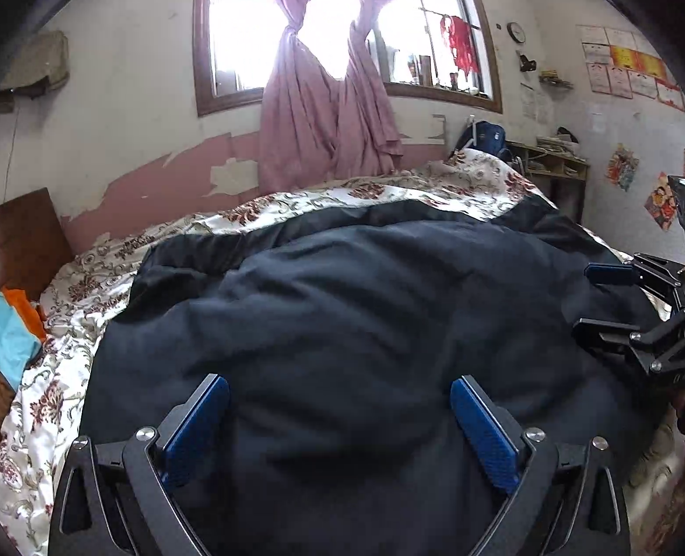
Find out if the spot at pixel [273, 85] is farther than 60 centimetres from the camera yes
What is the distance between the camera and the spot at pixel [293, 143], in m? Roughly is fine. around 1.05 metres
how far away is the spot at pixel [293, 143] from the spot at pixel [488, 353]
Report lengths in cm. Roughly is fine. around 115 centimetres
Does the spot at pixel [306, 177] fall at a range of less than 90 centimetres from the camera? no
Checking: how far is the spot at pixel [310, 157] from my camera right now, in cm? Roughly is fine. around 109 centimetres
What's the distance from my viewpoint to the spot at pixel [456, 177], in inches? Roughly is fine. around 43 inches
